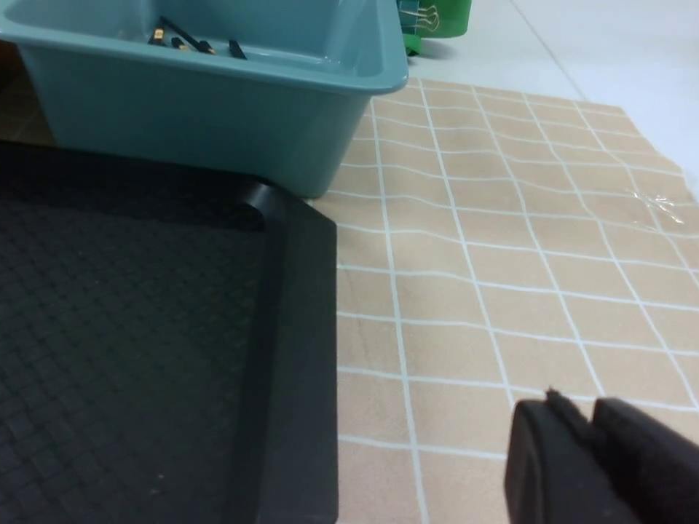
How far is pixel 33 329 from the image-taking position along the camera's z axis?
0.294 m

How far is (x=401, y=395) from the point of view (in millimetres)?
303

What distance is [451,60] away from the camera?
699mm

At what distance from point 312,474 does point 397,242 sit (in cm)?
20.4

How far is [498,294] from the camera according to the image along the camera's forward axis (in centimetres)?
37.8

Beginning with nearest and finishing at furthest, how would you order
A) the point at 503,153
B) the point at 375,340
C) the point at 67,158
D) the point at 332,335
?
the point at 332,335
the point at 375,340
the point at 67,158
the point at 503,153

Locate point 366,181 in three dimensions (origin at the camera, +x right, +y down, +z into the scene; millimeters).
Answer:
(12, -56, 462)

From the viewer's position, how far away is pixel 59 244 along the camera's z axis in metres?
0.346

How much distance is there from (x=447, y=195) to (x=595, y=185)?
12.6 centimetres

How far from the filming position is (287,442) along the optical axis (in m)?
0.233

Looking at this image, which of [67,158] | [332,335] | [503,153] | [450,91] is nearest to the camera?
[332,335]

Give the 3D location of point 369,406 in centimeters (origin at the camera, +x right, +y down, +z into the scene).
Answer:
(0.9, 6.5, 29.5)

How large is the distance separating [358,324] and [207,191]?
0.441 ft

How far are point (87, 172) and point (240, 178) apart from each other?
0.092m

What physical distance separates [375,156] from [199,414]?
0.278m

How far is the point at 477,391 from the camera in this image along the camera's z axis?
0.313 meters

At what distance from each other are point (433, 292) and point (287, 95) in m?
0.135

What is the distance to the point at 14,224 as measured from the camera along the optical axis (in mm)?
353

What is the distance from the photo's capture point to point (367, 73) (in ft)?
1.443

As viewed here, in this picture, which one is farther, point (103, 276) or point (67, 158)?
point (67, 158)

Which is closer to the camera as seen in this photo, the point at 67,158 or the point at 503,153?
the point at 67,158

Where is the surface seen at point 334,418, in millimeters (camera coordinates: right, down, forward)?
(-6, 59, 247)

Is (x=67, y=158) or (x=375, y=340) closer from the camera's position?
(x=375, y=340)
